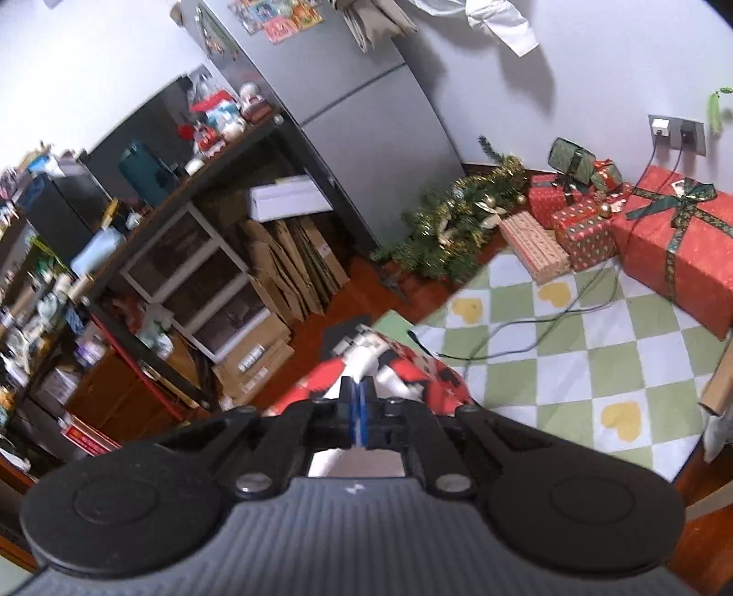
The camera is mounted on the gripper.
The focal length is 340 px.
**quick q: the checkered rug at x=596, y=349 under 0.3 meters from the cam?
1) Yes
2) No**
2

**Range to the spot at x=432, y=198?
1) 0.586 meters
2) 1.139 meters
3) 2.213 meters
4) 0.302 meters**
2

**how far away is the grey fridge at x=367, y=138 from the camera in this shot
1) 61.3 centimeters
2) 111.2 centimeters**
2

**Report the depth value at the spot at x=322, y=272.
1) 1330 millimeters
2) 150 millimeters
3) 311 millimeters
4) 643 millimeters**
1

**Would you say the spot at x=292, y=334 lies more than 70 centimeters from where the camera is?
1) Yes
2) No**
1

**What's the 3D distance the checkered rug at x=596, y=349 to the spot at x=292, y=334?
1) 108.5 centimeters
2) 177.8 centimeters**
1

